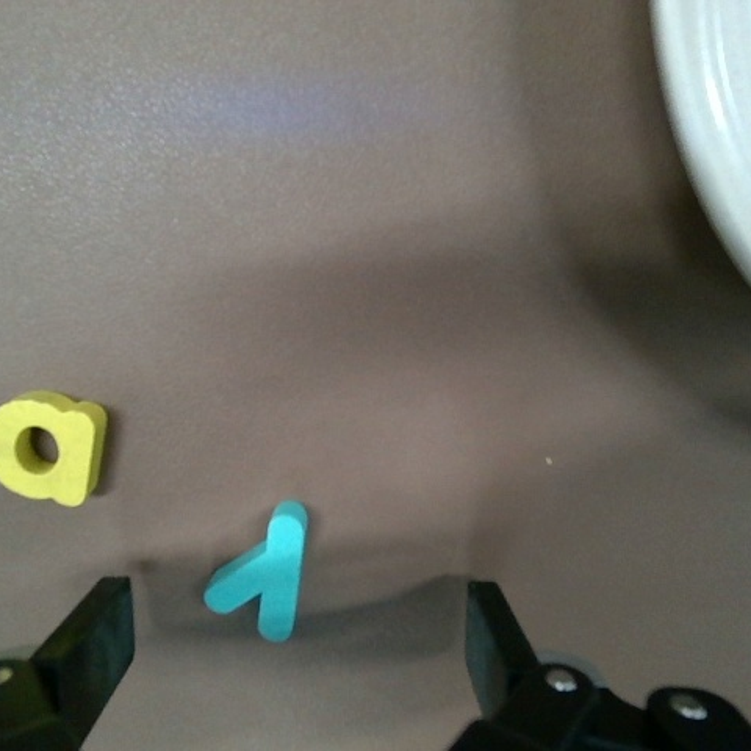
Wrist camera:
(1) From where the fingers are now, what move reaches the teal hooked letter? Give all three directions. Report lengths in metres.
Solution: left 0.008, then up 0.015, then back 0.017
